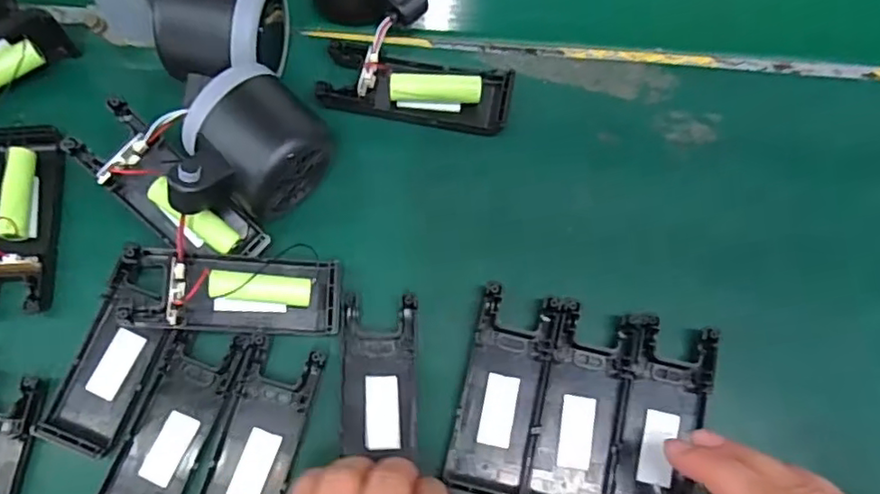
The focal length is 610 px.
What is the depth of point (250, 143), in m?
0.281
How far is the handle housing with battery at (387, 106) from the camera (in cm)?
33.3
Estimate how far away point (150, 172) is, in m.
0.297
